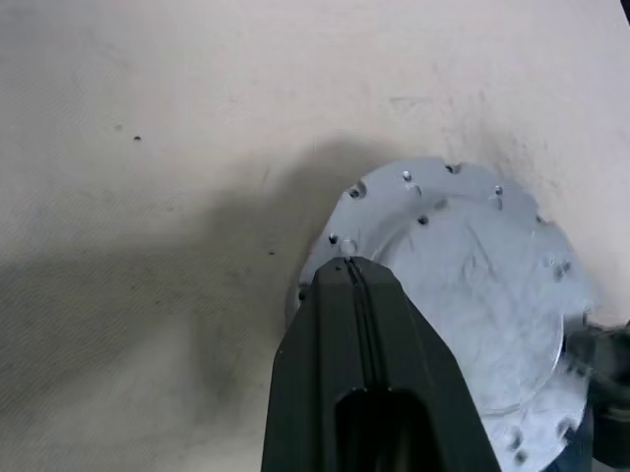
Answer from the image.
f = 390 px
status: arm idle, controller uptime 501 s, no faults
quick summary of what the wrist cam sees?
A dark gripper is over a round silvery plate with holes around its rim, on a pale, slightly marked surface, with another dark object at the right edge.
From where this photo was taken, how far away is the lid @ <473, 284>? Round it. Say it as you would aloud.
Eleven centimetres
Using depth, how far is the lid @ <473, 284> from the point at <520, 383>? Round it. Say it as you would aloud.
Three centimetres
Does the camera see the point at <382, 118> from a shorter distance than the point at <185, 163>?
No
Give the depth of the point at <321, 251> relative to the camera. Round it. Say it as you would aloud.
Eleven centimetres
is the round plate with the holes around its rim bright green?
No, it's silvery grey.
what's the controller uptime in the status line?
The controller uptime is 501 s.
